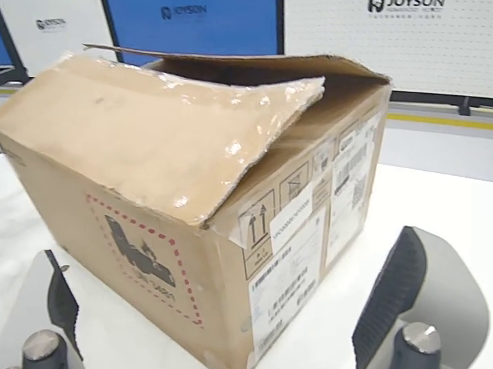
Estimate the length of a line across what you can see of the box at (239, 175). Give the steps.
True size ≈ 30.0 cm
Edges: (96, 59), (338, 256)
Apparent size = √((338 - 96)² + (256 - 59)²) = 312 px
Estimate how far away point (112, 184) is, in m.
0.205
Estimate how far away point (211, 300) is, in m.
0.212
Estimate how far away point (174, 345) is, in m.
0.304
